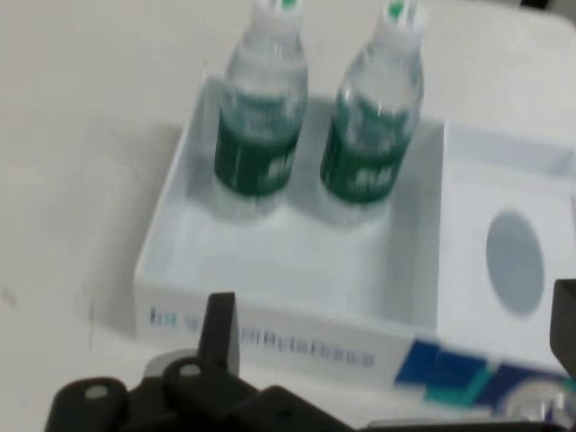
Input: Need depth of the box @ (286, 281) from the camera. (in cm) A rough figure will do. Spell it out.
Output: fifty-five centimetres
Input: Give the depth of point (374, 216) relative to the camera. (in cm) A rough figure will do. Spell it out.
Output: sixty centimetres
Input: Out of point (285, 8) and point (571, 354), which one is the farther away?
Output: point (285, 8)
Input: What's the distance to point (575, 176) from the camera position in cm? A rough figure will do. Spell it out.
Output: sixty-six centimetres
